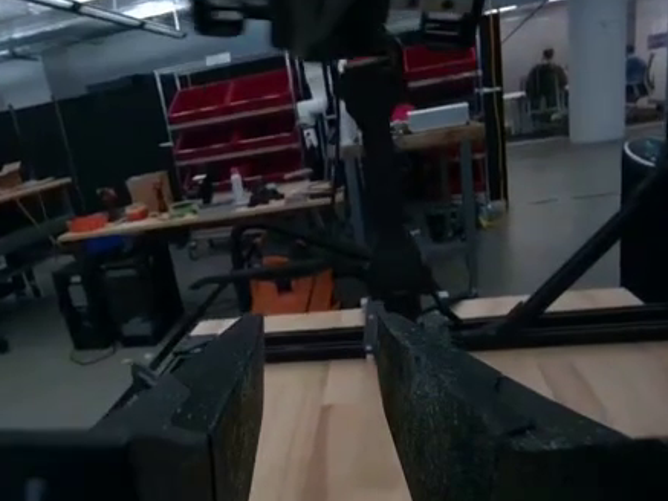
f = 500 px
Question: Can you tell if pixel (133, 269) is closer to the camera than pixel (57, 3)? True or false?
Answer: True

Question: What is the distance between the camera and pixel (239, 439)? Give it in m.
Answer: Looks like 0.07 meters.

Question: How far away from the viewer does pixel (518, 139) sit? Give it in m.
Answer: Roughly 5.43 meters.

